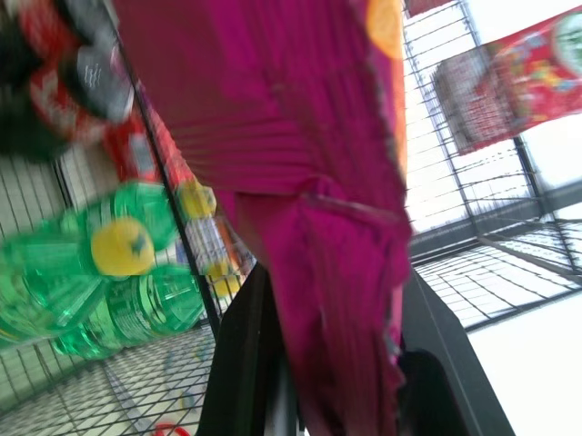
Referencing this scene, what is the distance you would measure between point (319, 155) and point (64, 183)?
1.248 feet

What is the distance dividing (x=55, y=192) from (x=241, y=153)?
0.36m

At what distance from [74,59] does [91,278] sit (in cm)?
17.3

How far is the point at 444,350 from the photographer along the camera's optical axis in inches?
2.46

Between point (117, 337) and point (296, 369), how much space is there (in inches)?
9.08

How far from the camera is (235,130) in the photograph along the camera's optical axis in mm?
64

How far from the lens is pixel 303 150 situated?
6.1 cm

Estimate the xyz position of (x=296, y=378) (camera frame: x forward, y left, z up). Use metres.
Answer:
(0.065, -0.002, -0.029)

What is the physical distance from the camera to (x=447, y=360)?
6.2 cm

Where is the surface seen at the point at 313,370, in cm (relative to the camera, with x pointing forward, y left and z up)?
(6.4, -0.5, -2.7)

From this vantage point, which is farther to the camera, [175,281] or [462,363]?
[175,281]

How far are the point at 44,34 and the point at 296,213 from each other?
324 mm

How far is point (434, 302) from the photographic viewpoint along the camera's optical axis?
0.231 feet

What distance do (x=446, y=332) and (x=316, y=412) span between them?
2.8 centimetres

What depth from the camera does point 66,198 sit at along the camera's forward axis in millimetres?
359

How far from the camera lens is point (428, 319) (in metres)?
0.07

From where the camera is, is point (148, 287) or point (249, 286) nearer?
point (249, 286)

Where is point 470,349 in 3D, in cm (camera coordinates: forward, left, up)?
(6.4, -3.3, -2.3)

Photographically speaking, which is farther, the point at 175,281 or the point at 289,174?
the point at 175,281

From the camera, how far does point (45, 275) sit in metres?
0.17

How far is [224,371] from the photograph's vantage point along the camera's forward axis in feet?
0.20
